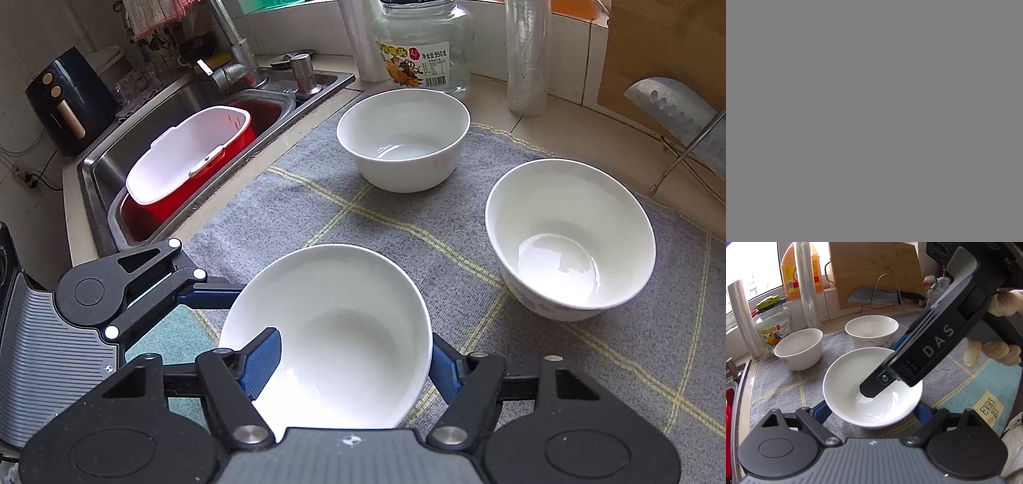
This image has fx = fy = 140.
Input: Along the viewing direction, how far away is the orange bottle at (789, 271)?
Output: 11.6 inches
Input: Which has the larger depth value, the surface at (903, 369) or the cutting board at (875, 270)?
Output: The cutting board at (875, 270)
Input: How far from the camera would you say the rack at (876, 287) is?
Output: 14.7 inches
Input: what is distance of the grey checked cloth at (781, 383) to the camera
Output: 8.8 inches
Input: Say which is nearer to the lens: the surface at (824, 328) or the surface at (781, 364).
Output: The surface at (781, 364)
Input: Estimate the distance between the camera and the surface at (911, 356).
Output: 2.9 inches
